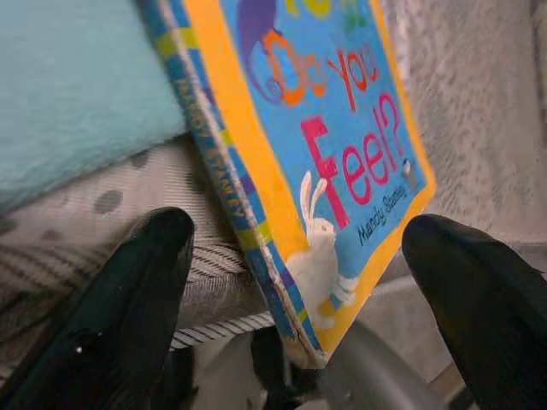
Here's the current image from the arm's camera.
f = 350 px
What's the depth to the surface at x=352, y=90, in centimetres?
15.4
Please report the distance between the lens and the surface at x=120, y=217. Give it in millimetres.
95
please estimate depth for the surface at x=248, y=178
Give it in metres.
0.100
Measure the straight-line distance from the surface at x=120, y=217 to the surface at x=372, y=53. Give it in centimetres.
14.6
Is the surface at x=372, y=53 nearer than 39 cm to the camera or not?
Yes
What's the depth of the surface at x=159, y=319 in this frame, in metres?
0.075
